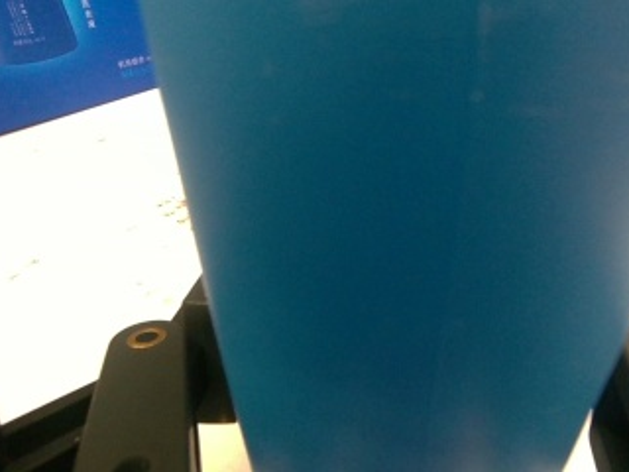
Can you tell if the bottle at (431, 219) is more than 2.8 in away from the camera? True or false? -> false
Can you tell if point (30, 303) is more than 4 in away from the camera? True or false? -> true
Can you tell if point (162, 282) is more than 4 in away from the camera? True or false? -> true
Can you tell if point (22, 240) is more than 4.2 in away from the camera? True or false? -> true
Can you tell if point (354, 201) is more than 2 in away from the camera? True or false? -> false
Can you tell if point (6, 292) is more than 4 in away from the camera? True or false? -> true
